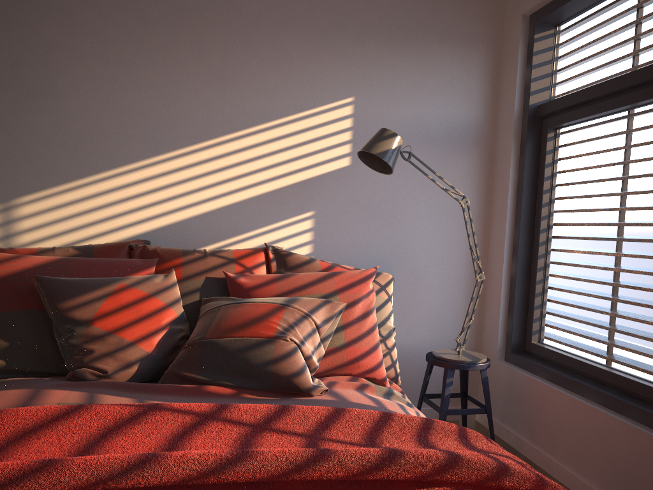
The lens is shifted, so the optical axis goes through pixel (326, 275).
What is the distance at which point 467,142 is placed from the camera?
3313 millimetres

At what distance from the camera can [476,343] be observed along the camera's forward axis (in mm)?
3440

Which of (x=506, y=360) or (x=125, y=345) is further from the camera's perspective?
(x=506, y=360)

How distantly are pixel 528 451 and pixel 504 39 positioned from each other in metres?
2.31

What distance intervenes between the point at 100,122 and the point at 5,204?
24.8 inches

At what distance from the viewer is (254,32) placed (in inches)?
119

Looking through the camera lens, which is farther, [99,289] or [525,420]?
[525,420]

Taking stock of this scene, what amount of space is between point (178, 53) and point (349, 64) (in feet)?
3.01

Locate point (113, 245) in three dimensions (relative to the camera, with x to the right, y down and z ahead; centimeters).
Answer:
(-104, -15, 277)

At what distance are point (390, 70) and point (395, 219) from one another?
83 cm

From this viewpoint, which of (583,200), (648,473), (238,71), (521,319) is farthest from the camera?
(521,319)

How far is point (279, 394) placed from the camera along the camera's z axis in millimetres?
2065

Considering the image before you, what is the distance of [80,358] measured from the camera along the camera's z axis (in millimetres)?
2099

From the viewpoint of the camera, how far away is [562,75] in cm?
302

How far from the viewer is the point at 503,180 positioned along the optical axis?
3.25m

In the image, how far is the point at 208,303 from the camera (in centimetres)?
255

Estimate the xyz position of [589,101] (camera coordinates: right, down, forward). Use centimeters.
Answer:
(127, -85, 273)

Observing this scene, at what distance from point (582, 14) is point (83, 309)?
2.76 meters

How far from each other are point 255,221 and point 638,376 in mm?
2000

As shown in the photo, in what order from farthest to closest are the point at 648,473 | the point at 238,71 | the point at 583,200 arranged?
the point at 238,71, the point at 583,200, the point at 648,473

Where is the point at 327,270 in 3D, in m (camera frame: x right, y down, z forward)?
(0.00, -0.03, 2.88)

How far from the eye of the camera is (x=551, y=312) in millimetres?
3049
